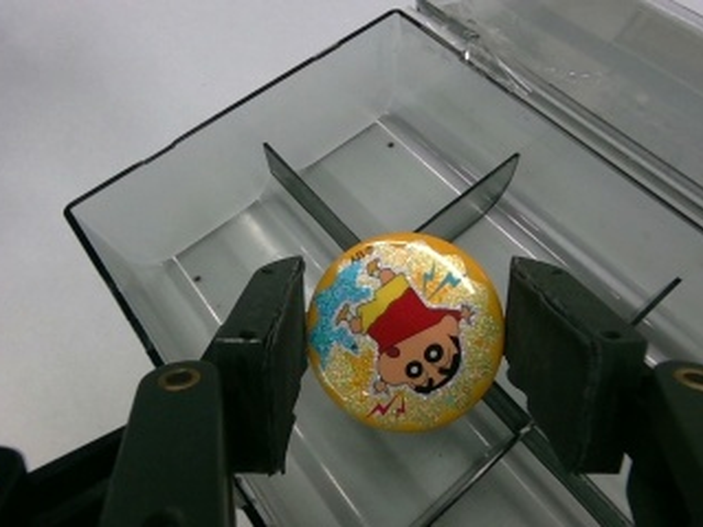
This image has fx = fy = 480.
(1) If this photo were printed on clear film and viewed from the back, would the lid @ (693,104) be on the right or left of the round badge?
Solution: left
(2) After rotating the photo 90 degrees counterclockwise, is the round badge lower or higher than the lid?
Solution: lower
(3) Sorting items by how far they are from the camera, closest first, does the round badge come after the lid?
Solution: no
(4) If someone said the lid is nearer the camera than the round badge, would they be right or wrong?
Solution: wrong
